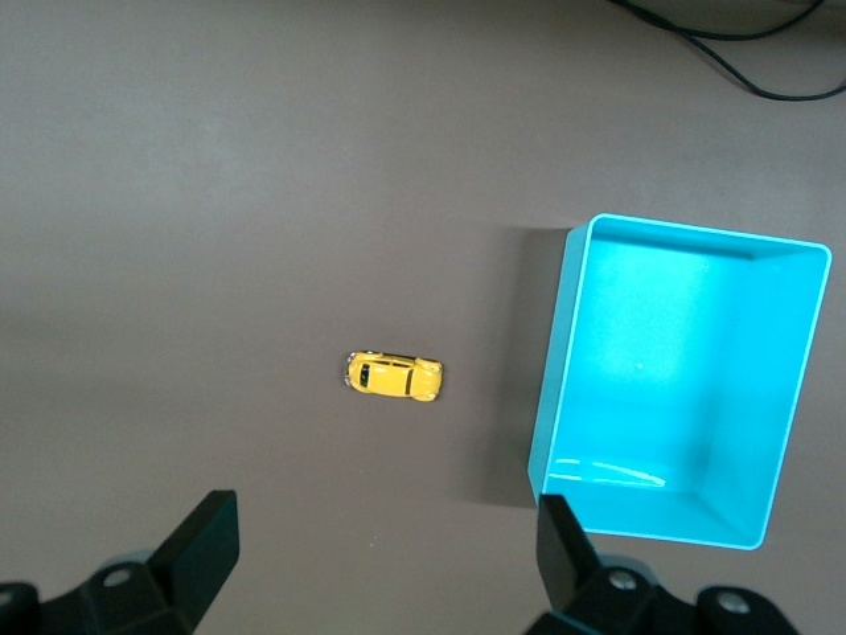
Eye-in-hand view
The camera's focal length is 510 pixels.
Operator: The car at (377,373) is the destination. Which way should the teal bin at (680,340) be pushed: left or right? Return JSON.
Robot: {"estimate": "left"}
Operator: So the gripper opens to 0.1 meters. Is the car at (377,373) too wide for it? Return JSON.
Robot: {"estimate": false}
